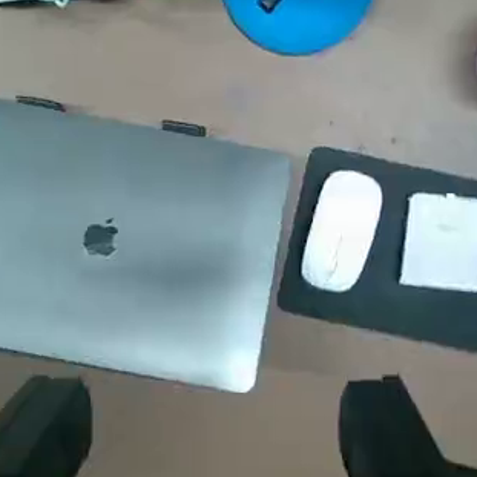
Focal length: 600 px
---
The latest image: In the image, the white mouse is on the right.
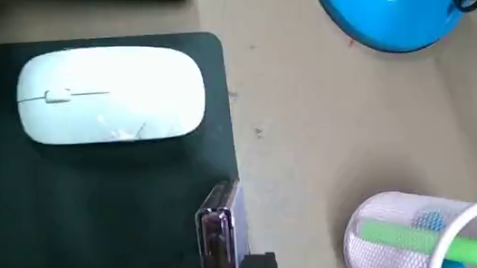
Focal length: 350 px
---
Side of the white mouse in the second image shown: left.
